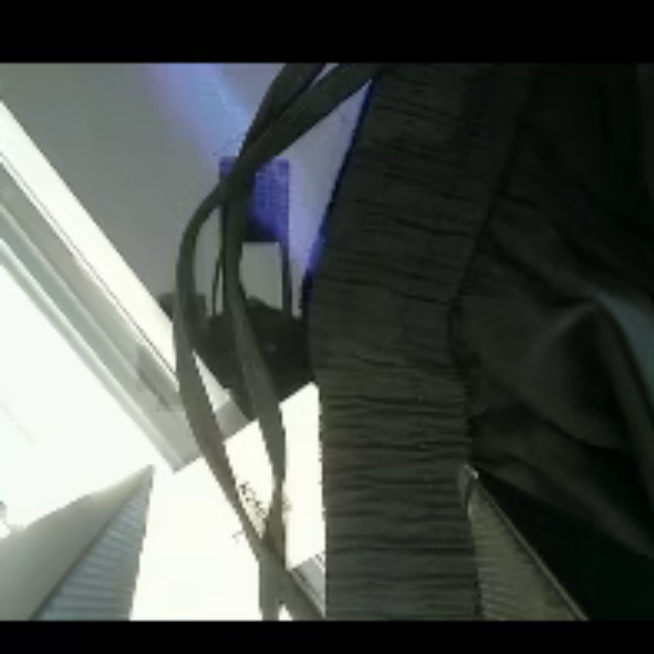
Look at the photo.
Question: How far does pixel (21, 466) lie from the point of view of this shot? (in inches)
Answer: 10.3 in

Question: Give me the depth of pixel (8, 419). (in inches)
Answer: 10.2 in

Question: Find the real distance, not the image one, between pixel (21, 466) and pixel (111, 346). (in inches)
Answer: 2.0 in

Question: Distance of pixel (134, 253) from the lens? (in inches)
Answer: 10.0 in

